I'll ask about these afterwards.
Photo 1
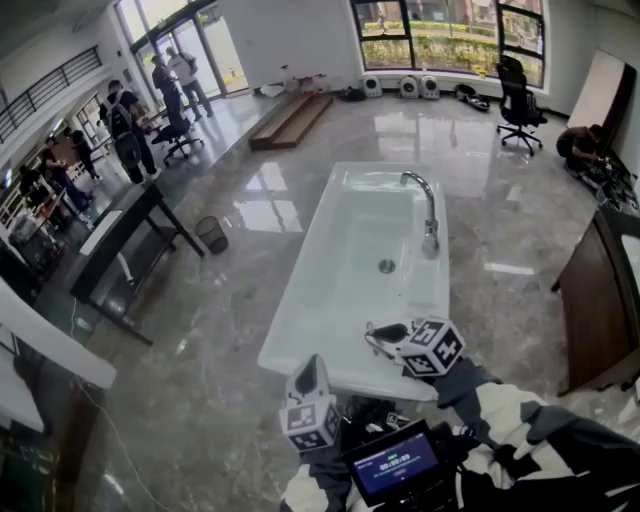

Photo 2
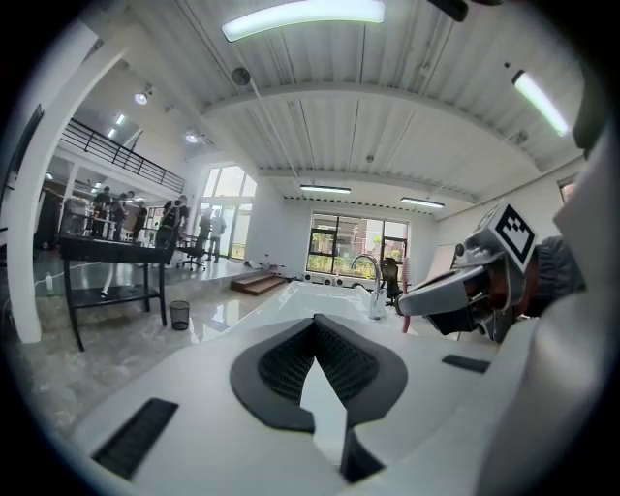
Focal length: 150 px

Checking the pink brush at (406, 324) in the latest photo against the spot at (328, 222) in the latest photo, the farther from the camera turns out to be the spot at (328, 222) in the latest photo.
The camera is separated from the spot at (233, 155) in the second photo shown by 2.25 m.
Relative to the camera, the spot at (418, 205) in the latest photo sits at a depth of 3.84 m.
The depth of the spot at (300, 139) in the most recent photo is 2.12 m.
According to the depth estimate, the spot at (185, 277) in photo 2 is 2.05 m from the camera.
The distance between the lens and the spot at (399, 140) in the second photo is 1.74 m.
